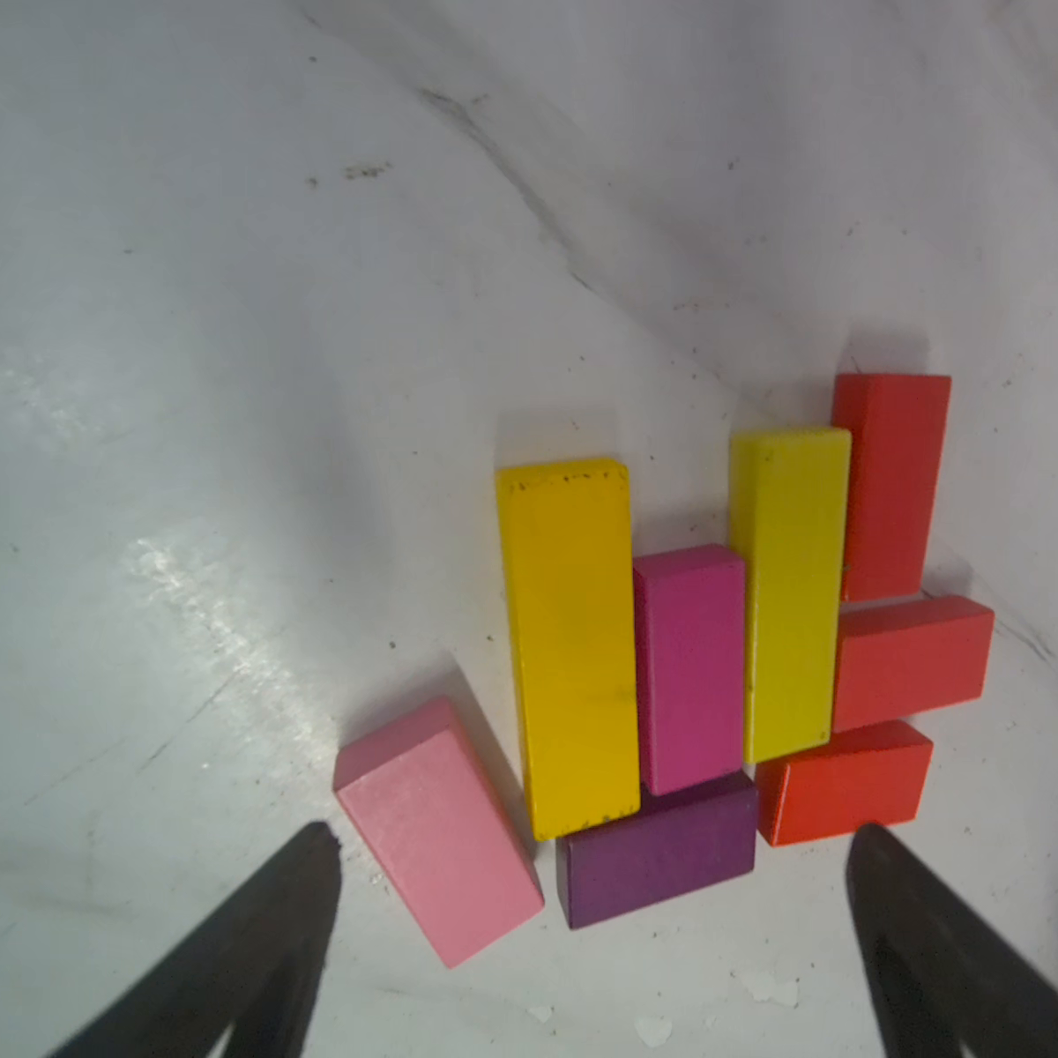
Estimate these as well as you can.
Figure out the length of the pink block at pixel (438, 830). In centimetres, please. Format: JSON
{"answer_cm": 6.3}
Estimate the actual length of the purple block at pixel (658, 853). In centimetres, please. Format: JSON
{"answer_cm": 6.1}
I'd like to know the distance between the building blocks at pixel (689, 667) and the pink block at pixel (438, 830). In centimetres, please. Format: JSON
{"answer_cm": 7.2}
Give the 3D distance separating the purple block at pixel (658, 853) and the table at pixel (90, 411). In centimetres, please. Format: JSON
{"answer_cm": 16.6}
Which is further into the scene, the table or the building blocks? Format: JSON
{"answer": "building blocks"}
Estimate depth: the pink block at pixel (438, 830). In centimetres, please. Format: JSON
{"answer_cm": 14.3}
